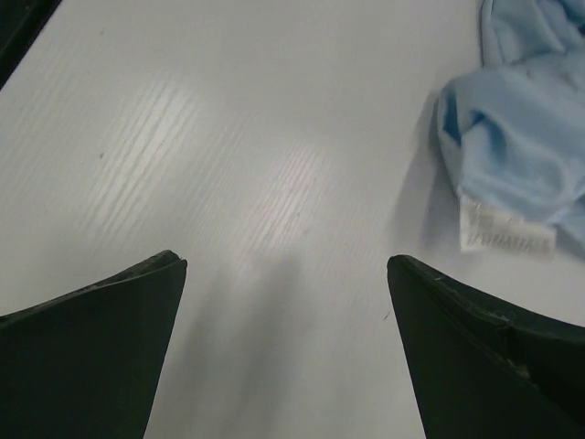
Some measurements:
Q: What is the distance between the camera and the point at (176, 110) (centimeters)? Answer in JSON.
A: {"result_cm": 25}
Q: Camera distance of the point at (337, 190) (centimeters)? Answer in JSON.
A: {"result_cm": 27}
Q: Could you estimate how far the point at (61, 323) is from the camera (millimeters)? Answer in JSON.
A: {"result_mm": 77}
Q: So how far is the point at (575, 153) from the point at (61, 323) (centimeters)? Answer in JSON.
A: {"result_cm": 36}
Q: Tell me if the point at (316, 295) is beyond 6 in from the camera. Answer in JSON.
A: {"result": true}
